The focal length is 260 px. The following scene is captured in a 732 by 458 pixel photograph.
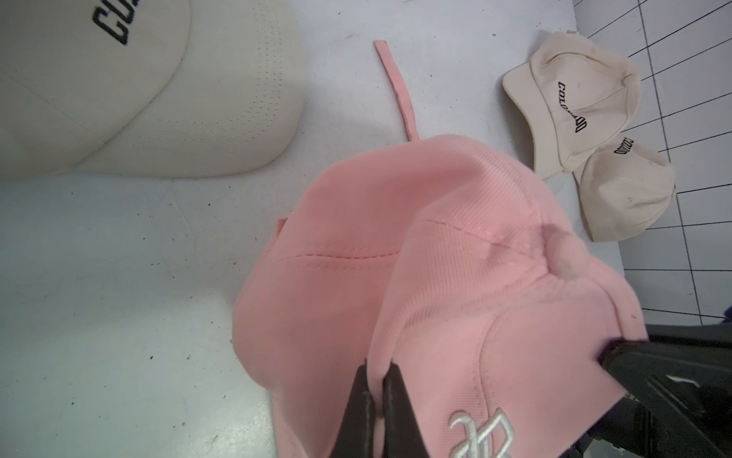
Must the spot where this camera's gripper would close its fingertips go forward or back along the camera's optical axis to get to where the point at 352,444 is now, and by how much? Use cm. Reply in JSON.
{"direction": "back", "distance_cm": 3.7}

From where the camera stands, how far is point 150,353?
15.5 cm

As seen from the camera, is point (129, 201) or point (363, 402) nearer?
point (363, 402)

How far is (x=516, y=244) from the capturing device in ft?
0.272

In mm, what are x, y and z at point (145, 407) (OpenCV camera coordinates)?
(-137, 98, 151)

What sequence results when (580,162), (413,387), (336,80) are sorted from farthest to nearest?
1. (580,162)
2. (336,80)
3. (413,387)

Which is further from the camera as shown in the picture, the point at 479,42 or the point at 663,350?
the point at 479,42

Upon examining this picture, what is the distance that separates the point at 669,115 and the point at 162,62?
2.524ft

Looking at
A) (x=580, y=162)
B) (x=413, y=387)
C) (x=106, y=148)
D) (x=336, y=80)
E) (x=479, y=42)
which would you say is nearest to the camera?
(x=413, y=387)

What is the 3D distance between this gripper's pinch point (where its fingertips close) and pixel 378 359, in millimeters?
26

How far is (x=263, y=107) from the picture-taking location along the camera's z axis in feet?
0.617

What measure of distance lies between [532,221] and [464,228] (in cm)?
2.4

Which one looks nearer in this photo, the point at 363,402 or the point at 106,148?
the point at 363,402

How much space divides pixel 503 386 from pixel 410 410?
0.076 meters

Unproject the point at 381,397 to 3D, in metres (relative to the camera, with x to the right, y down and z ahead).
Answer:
(0.002, 0.048, 0.077)

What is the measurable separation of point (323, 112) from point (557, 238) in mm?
205

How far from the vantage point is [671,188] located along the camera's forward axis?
435 mm

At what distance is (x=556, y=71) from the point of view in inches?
15.17

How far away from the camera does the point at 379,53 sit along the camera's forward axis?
0.266 meters

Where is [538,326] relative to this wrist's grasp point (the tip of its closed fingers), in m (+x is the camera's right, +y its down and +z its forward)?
(0.077, -0.007, 0.027)

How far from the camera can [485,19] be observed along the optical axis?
1.235 feet

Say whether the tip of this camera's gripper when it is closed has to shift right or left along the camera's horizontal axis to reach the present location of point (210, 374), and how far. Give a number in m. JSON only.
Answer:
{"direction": "left", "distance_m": 0.110}

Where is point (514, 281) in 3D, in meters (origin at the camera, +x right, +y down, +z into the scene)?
(0.045, 0.016, 0.083)

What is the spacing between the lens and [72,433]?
136mm

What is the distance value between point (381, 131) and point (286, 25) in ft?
0.365

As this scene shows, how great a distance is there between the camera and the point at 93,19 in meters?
0.124

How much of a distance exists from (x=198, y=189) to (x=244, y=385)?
13.1cm
